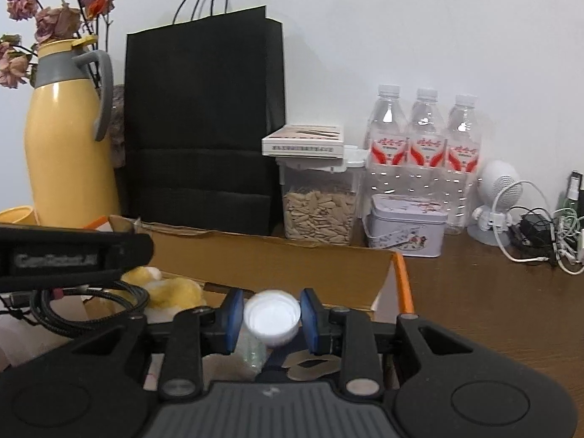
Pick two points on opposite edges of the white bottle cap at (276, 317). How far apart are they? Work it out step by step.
Actual span ~ 2.3 cm
Edge pixels: (252, 297), (295, 334)
Span in pixels = sqrt((295 - 252)**2 + (334 - 297)**2) = 57 px
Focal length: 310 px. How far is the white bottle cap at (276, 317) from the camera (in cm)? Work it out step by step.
Distance from the camera = focal length * actual span / span in pixels = 310 * 2.3 / 57 = 12.5 cm
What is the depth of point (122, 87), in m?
0.458
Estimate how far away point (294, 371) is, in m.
0.176
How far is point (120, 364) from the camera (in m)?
0.060
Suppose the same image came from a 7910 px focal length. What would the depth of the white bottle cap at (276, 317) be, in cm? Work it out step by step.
Distance from the camera = focal length * actual span / span in pixels = 7910 * 2.3 / 57 = 319.2 cm
